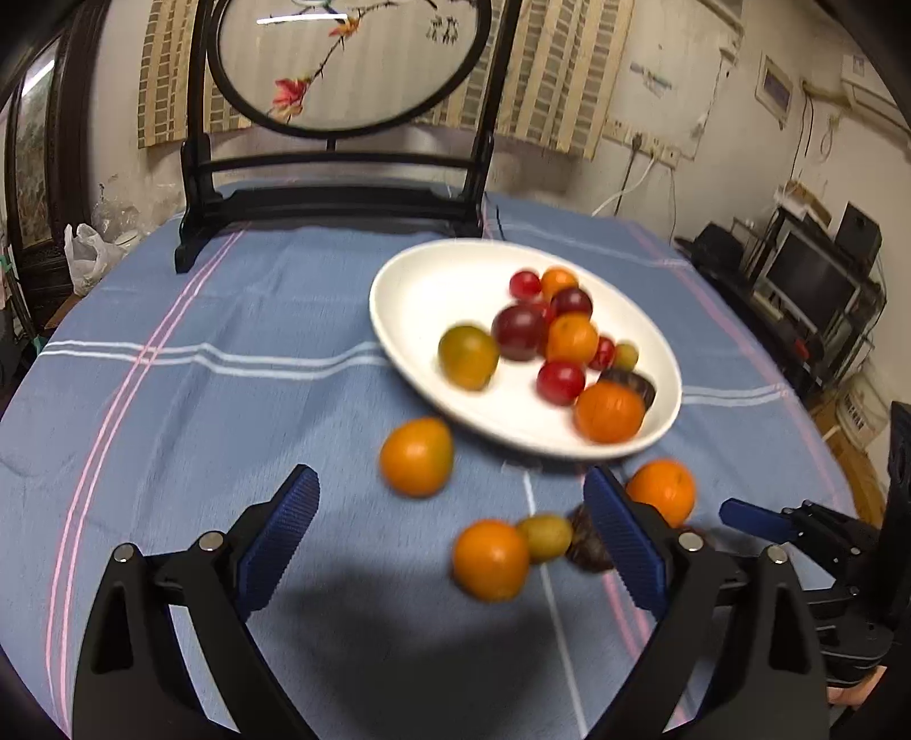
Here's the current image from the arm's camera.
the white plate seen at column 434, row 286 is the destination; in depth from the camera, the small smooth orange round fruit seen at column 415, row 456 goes farther
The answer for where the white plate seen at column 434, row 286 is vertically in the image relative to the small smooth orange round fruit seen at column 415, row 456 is up.
